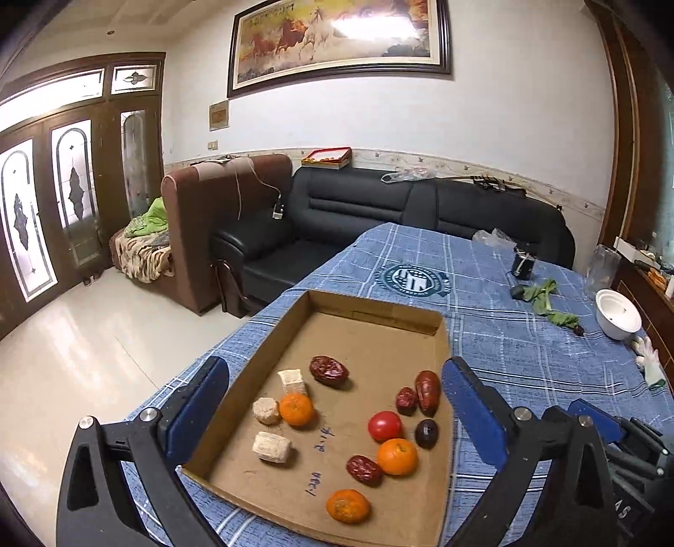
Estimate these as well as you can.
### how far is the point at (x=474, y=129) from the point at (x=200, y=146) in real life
253.1cm.

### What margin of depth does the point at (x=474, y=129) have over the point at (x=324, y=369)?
92.9cm.

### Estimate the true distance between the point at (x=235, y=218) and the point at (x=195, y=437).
160.5cm.

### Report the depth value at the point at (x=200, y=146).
219.1cm.

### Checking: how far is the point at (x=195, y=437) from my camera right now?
6.9cm.

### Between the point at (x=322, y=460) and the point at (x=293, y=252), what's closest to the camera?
The point at (x=322, y=460).

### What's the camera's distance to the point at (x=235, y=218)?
149.5cm.

